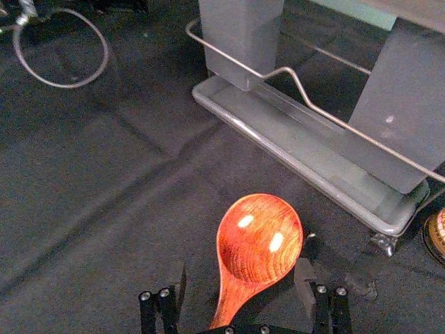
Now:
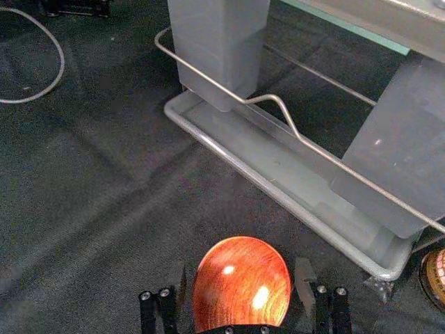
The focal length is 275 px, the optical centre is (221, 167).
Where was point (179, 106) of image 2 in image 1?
[206, 89]
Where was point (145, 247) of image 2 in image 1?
[176, 206]
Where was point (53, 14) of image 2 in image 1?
[100, 12]
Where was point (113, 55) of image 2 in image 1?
[146, 48]
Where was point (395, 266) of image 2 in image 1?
[400, 222]
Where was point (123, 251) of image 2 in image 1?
[157, 209]
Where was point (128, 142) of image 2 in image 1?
[160, 122]
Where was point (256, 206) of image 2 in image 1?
[273, 174]
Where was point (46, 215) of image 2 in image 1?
[93, 180]
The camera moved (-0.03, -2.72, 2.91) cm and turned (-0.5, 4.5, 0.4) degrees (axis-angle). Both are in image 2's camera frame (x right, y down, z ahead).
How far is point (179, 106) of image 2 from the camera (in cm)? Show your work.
Same point in image 1: (206, 89)
Lens distortion: small
Without the rotation = (206, 89) rotated by (0.5, -4.5, -0.4) degrees = (184, 86)
Parallax in y = 86 − 106 = -20 px
Pixels from centre = 86 − 167 = -81 px
Depth = (focal length × move down − pixels from centre × move ahead) ÷ parallax = (275 × (-2.72) − (-81) × 2.91) ÷ (-20) = (-748 − (-235.71)) ÷ (-20) = -512.29 ÷ (-20) = 25.6 cm
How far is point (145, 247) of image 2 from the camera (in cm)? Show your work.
Same point in image 1: (176, 206)
Lens distortion: small
Without the rotation = (176, 206) rotated by (0.5, -4.5, -0.4) degrees = (154, 205)
Parallax in y = 205 − 247 = -42 px
Pixels from centre = 205 − 167 = 38 px
Depth = (focal length × move down − pixels from centre × move ahead) ÷ parallax = (275 × (-2.72) − 38 × 2.91) ÷ (-42) = (-748 − 110.58) ÷ (-42) = -858.58 ÷ (-42) = 20.4 cm
